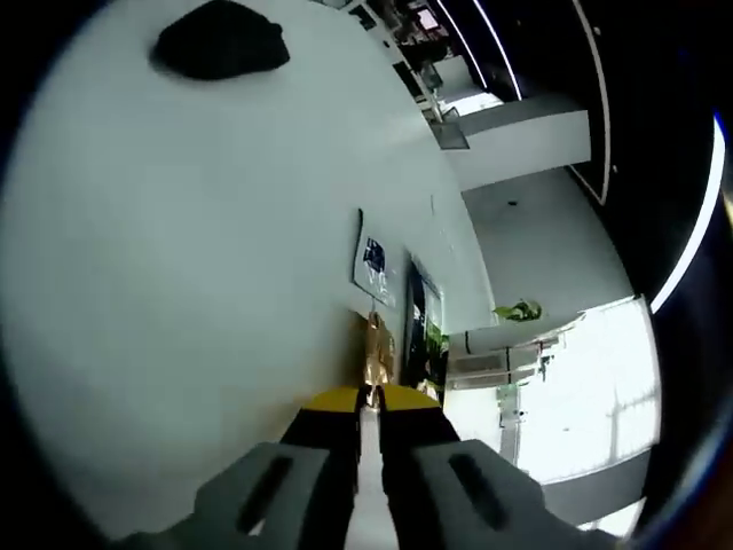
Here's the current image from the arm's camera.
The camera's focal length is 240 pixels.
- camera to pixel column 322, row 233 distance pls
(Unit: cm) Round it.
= 14
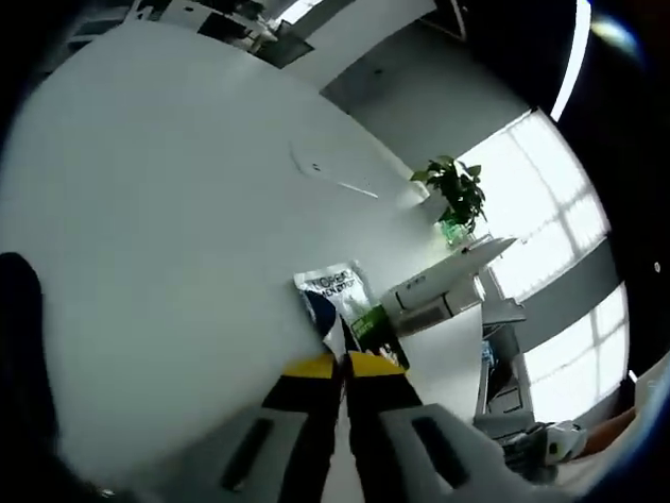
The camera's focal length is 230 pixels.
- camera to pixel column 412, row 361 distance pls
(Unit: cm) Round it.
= 27
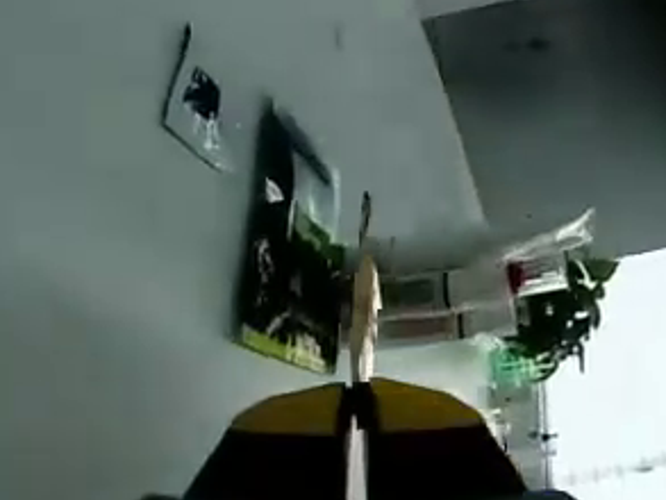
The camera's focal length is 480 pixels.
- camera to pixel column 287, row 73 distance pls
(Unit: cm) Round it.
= 32
